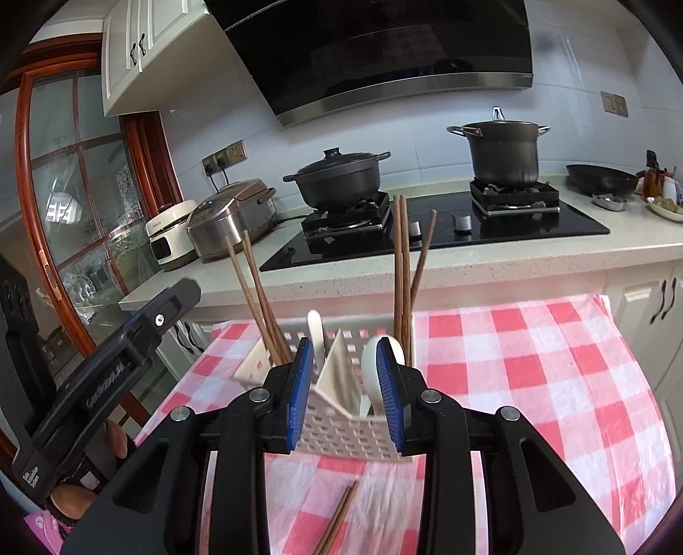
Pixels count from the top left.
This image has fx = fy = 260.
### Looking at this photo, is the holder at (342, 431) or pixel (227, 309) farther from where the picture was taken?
pixel (227, 309)

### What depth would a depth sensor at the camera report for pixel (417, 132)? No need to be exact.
Depth: 31 in.

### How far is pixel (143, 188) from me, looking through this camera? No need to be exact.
The depth is 40 in.

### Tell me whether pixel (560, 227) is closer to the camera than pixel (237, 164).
Yes.

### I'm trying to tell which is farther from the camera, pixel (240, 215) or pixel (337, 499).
Pixel (240, 215).

